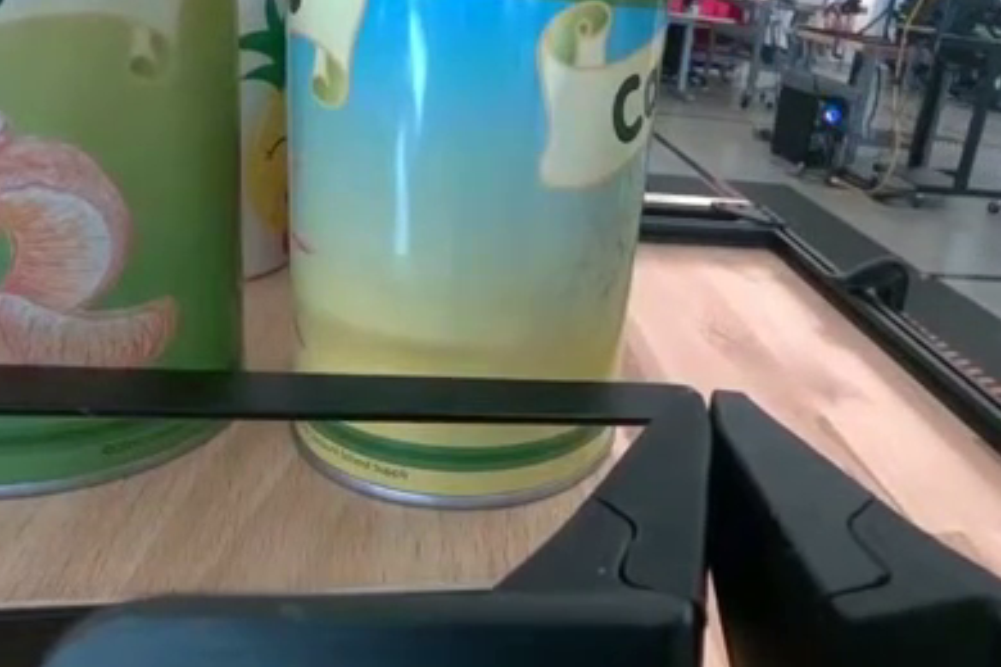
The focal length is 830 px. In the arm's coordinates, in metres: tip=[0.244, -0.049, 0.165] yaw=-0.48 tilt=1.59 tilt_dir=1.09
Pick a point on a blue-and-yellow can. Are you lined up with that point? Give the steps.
Blue-and-yellow can: at (468, 183)
Where the gripper would land if it went straight down: below the picture
Offset right in the picture ≈ -0.042 m
Offset up in the picture ≈ 0.053 m
Picture right, in the arm's axes = (cos(yaw), sin(yaw)) = (cos(-0.48), sin(-0.48)) = (0.887, -0.462)
Picture up, in the arm's axes = (-sin(yaw), cos(yaw)) = (0.462, 0.887)
Move = offset right · picture right + offset up · picture up = -0.042 · (0.887, -0.462) + 0.053 · (0.462, 0.887) = (-0.013, 0.066) m
New position = tip + move = (0.244, -0.049) + (-0.013, 0.066) = (0.231, 0.017) m
Length of the move = √((-0.013)² + 0.066²) = 0.067 m
Lined up (within 0.02 m)? 0.067 ≥ 0.02, so no
